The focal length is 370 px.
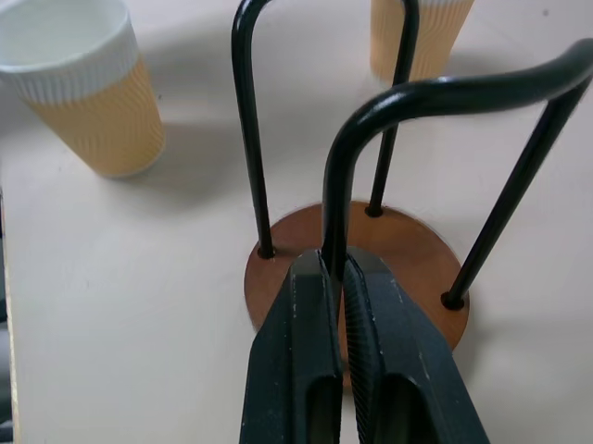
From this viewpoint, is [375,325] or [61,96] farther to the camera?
[61,96]

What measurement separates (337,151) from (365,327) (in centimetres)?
3.3

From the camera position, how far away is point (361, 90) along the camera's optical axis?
0.28 metres

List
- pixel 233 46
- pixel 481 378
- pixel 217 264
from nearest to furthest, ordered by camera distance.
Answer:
1. pixel 233 46
2. pixel 481 378
3. pixel 217 264

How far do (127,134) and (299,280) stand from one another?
0.18m

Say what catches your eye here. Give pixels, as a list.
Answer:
- wire cup holder (357, 267)

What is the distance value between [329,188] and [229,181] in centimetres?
16.8

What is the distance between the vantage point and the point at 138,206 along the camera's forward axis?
0.23 metres

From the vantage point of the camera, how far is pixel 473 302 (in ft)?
0.60

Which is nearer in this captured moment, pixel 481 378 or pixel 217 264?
pixel 481 378

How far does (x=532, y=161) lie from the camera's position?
9.6cm

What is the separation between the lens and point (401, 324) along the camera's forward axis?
0.07 metres

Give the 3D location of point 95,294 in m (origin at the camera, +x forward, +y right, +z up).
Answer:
(0.198, -0.106, -0.040)

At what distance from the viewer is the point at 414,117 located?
2.48 inches

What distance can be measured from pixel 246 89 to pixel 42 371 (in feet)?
0.56

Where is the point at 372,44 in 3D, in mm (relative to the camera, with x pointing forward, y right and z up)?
(257, 57, 126)

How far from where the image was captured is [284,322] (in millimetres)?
69

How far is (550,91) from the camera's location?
0.06 meters
